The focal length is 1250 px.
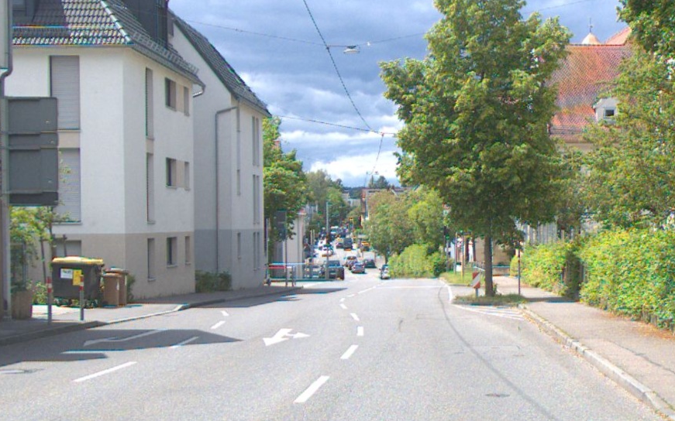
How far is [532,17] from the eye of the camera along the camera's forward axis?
41.5 meters

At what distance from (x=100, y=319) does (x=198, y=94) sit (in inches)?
1107

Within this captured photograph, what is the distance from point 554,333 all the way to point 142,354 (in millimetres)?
8831

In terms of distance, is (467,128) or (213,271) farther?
(213,271)

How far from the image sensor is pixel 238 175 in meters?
59.7

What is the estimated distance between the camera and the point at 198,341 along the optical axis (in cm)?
2353

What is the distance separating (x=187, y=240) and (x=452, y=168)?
48.4 ft

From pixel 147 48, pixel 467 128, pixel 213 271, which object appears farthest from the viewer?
pixel 213 271

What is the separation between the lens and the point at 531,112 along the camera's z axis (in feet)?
135

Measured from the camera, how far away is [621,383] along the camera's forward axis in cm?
1518

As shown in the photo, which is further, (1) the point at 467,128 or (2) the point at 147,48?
(2) the point at 147,48

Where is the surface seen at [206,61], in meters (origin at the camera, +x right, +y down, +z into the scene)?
(-5.95, -6.49, 58.29)

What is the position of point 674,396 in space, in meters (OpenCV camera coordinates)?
(3.49, 1.84, 12.69)

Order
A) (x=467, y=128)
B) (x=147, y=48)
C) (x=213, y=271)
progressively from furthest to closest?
(x=213, y=271), (x=147, y=48), (x=467, y=128)

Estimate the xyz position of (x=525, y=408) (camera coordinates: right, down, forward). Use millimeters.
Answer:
(1969, 1975, 12950)

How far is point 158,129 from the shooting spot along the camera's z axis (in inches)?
1797

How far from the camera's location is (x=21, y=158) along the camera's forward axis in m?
28.0

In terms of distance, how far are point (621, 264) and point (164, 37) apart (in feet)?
84.6

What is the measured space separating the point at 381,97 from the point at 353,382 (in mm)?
27121

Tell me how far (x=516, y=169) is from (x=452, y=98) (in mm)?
3230

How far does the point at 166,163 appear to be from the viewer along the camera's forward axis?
1843 inches

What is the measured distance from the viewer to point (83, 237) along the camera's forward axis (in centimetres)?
4125
